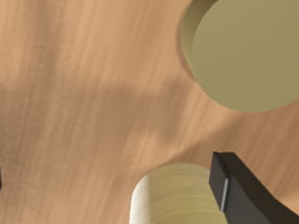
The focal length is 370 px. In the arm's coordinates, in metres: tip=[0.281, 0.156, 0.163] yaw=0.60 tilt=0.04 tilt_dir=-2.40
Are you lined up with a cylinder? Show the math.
Cylinder: at (257, 40)
Going straight down, the gripper lands at: (107, 86)
Error right in the image ≈ 0.063 m
Error up in the image ≈ 0.035 m
Image right, in the arm's axes = (cos(yaw), sin(yaw)) = (cos(0.60), sin(0.60)) = (0.825, 0.565)
Image up, in the arm's axes = (-sin(yaw), cos(yaw)) = (-0.565, 0.825)
Move = error right · image right + error up · image up = 0.063 · (0.825, 0.565) + 0.035 · (-0.565, 0.825) = (0.032, 0.064) m
New position = tip + move = (0.281, 0.156) + (0.032, 0.064) = (0.313, 0.220) m
Distance to move = √(0.032² + 0.064²) = 0.072 m
Lined up (within 0.02 m)? 0.072 ≥ 0.02, so no
